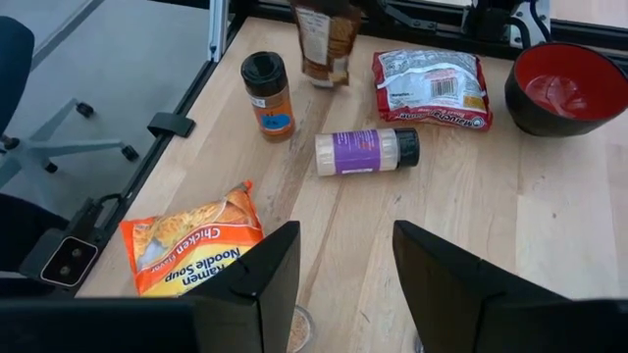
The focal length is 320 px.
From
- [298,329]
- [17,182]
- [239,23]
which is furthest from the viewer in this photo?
[17,182]

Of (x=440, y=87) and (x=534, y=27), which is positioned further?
(x=534, y=27)

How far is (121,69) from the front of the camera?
5.665 feet

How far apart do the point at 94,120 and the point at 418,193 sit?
68.48 inches

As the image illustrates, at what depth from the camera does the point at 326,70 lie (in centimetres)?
38.1

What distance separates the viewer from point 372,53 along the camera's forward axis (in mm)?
465

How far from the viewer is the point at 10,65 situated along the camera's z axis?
38.64 inches

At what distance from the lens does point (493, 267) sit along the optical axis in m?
0.071

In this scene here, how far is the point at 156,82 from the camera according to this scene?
1654mm

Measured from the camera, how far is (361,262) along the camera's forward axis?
0.326 m

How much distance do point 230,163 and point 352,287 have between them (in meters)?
0.205

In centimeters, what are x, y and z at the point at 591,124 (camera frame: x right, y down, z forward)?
(27.4, -5.5, 31.3)

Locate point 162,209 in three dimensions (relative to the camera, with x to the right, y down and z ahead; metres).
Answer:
(-0.177, 0.035, 0.366)

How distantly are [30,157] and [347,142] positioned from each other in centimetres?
152.9

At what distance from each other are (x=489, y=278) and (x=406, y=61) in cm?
37.5

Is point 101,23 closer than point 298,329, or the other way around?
point 298,329

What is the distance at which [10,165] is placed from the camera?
127.7cm
